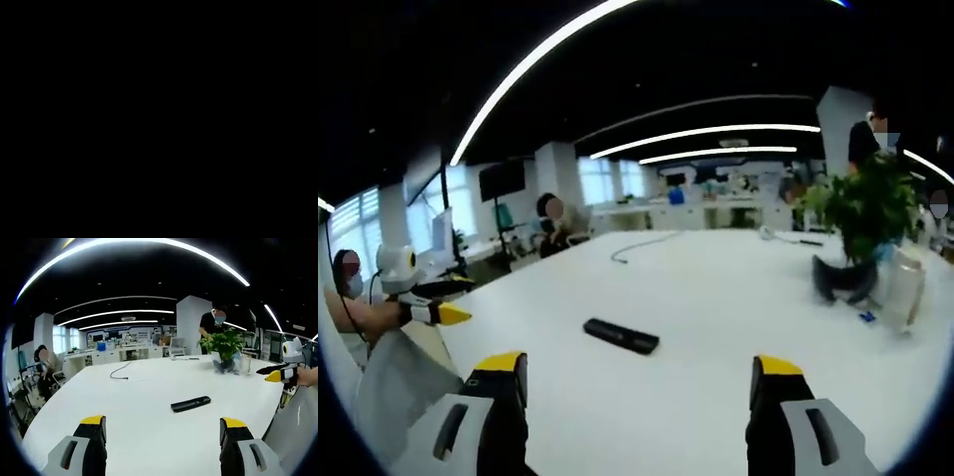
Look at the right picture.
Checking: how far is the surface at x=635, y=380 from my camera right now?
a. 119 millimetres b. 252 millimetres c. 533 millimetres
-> b.
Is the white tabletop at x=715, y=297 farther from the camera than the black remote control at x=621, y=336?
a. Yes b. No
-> a.
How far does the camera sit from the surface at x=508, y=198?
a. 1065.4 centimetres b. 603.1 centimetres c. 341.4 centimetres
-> c.
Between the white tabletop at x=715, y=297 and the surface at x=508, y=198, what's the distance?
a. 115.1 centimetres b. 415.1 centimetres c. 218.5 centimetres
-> b.
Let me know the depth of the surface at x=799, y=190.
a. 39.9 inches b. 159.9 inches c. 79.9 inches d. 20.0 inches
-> c.
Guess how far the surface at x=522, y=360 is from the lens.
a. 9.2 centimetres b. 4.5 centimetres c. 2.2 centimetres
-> a.
